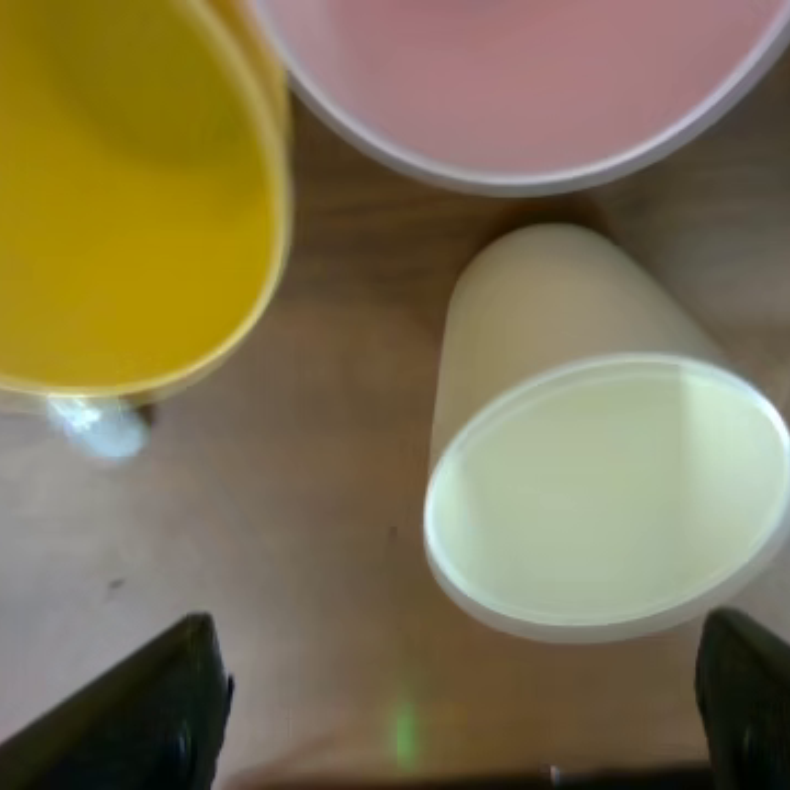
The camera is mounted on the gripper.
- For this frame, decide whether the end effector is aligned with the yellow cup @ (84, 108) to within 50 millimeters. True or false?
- false
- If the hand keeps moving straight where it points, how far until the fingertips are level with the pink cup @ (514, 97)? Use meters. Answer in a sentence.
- The approach-axis offset between the TCP and the pink cup @ (514, 97) is 0.039 meters.
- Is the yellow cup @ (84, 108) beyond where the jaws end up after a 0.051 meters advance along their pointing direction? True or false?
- true
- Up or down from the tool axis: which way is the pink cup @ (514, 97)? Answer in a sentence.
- For pointing at the pink cup @ (514, 97), the required vertical shift in the gripper's frame is up.
